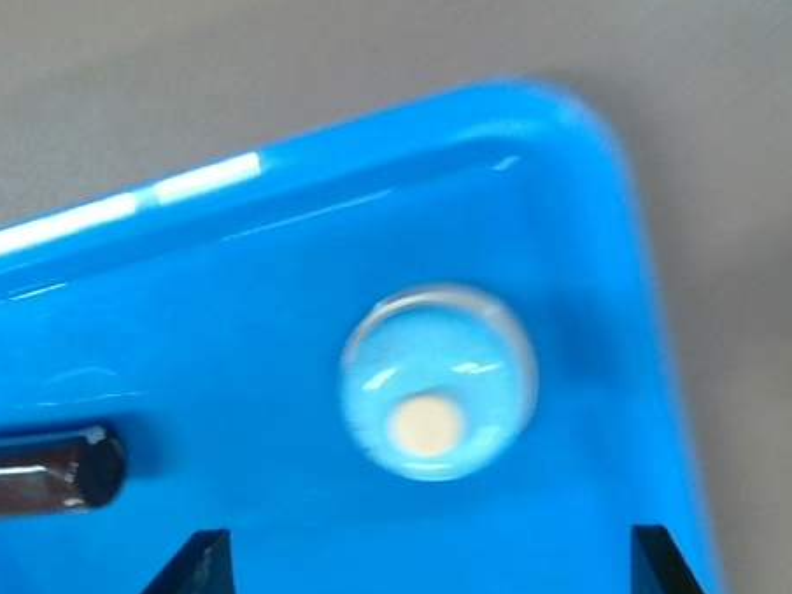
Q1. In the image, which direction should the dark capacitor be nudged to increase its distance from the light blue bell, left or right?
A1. left

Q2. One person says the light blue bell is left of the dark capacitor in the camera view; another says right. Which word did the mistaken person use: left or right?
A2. left

